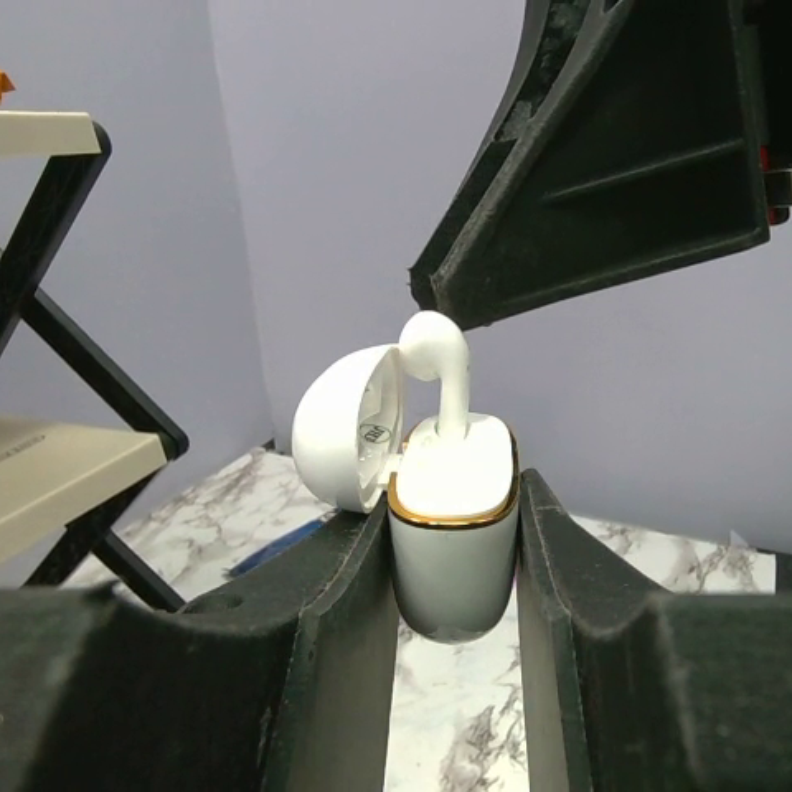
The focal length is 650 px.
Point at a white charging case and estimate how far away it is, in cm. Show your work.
Location: (452, 487)
Endpoints: (336, 361), (509, 595)
Apparent size = √((509 - 336)² + (595 - 361)²) = 291 px
Real size ≈ 5.3 cm
Depth = focal length × real size / apparent size = 650 × 5.3 / 291 = 11.8 cm
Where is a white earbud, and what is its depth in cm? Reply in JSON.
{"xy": [434, 350], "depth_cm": 13.5}
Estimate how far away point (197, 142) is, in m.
0.780
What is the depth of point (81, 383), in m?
0.698
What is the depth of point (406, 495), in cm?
10.8
